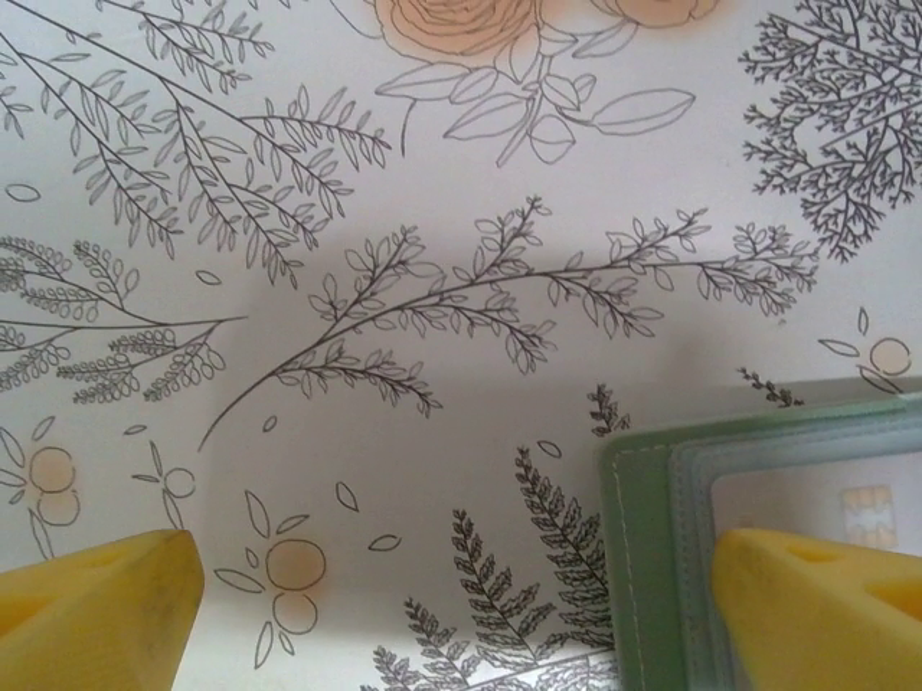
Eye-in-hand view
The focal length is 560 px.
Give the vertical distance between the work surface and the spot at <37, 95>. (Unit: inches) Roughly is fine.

Approx. 0 inches.

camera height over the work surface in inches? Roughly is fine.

Approx. 4 inches.

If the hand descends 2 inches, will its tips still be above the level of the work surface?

No.

